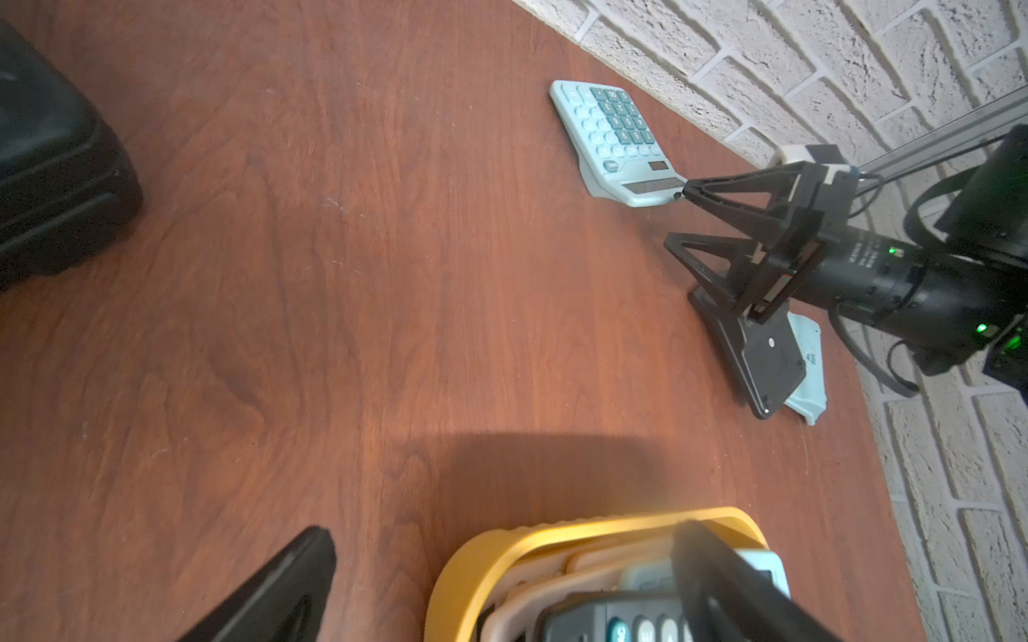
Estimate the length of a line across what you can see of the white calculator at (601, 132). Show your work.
True size ≈ 14.5 cm
Edge pixels: (567, 81), (650, 205)
Size in pixels = √((650 − 567)² + (205 − 81)²) = 149 px
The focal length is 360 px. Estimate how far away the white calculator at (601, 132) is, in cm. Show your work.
Depth = focal length × true size ÷ size in pixels = 360 × 14.5 ÷ 149 = 35.0 cm
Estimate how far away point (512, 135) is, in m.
0.32
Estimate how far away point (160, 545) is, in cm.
15.0
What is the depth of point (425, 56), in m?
0.29
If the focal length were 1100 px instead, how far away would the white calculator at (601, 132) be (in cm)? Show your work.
Depth = focal length × true size ÷ size in pixels = 1100 × 14.5 ÷ 149 = 107.0 cm
